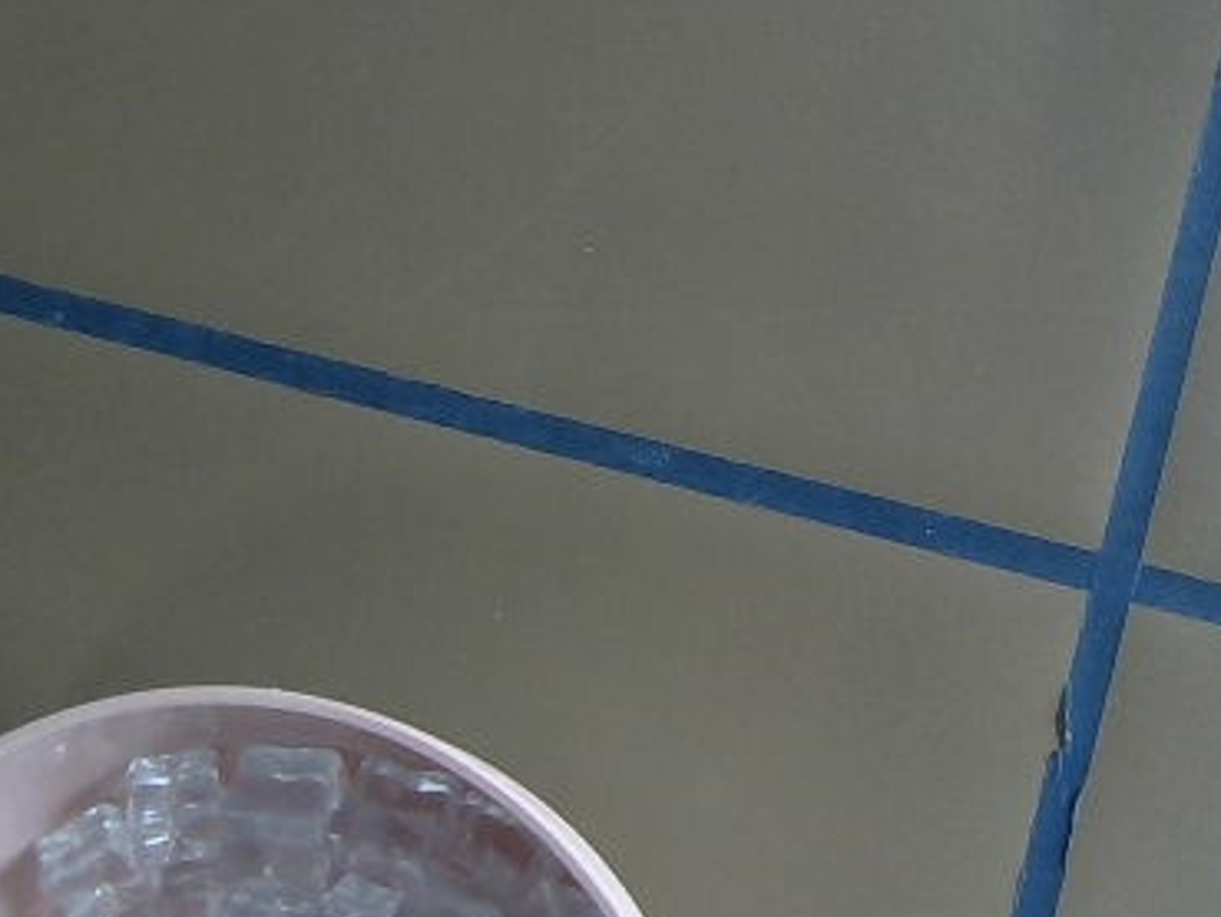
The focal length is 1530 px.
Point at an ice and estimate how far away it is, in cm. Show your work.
Position in the image: (90, 875)
Edge pixels: (67, 823), (113, 915)
Size in the image = √((113 - 67)² + (915 - 823)²) = 103 px
Physical size ≈ 2.3 cm
Depth = focal length × physical size / size in the image = 1530 × 2.3 / 103 = 34.2 cm
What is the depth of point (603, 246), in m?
0.40
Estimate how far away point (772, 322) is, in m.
0.40
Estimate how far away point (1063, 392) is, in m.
0.39
